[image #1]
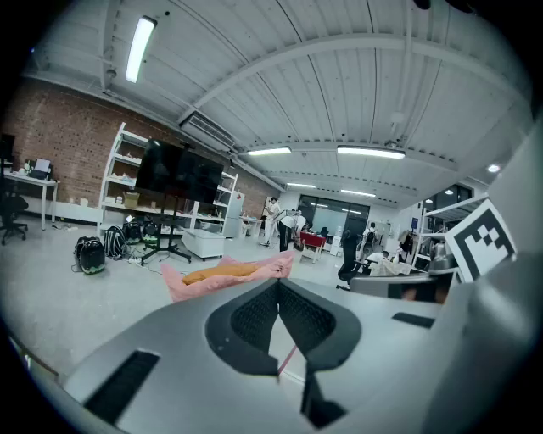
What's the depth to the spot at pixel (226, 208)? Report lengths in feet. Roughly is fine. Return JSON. {"estimate_ft": 12}
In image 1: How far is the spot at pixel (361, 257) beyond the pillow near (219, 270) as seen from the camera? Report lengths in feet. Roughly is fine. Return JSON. {"estimate_ft": 12}
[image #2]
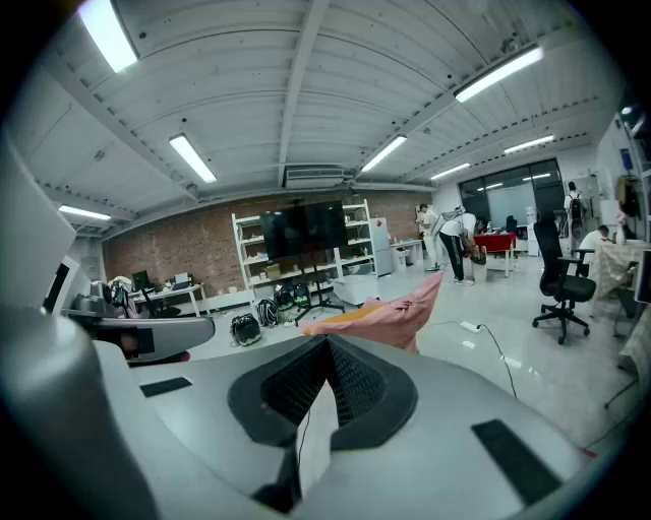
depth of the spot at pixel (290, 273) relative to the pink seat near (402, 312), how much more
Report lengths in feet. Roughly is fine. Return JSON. {"estimate_ft": 9}
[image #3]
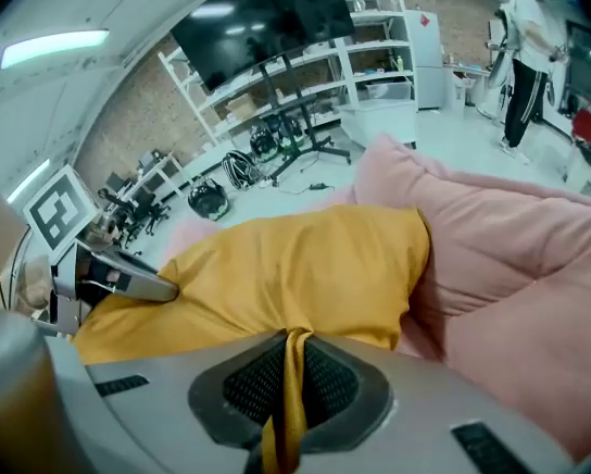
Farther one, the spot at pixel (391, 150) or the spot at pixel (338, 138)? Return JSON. {"estimate": "spot at pixel (338, 138)"}
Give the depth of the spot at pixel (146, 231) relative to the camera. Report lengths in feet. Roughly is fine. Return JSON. {"estimate_ft": 8}
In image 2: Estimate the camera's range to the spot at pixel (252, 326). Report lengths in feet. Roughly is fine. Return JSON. {"estimate_ft": 5}
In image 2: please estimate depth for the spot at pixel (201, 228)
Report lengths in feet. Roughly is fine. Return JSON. {"estimate_ft": 10}
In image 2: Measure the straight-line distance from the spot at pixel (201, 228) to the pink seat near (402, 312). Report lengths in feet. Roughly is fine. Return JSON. {"estimate_ft": 13}
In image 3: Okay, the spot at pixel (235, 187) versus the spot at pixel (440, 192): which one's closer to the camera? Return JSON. {"estimate": "spot at pixel (440, 192)"}
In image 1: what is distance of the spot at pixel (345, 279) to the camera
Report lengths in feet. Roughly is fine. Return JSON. {"estimate_ft": 6}
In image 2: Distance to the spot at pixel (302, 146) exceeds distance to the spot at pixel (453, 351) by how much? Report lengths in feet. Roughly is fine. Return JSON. {"estimate_ft": 4}
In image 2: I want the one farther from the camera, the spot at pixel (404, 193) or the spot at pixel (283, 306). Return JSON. {"estimate": "spot at pixel (404, 193)"}
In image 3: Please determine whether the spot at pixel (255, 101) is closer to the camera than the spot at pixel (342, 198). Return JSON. {"estimate": false}
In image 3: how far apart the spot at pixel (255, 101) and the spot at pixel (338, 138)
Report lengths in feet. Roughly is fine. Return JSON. {"estimate_ft": 5}
